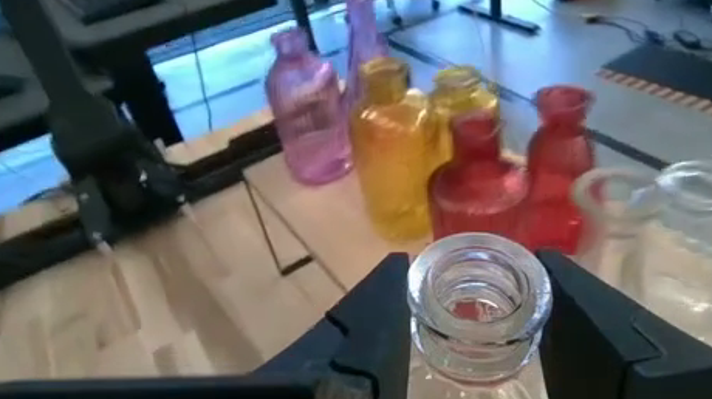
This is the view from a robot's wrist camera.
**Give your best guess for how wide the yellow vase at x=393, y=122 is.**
2.3 inches

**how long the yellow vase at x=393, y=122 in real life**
5.1 inches

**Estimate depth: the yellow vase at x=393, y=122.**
13.0 inches

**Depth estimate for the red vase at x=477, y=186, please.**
10.7 inches

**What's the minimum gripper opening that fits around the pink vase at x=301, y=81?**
2.3 inches

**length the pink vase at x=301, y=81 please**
5.1 inches

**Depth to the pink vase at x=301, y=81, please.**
15.9 inches

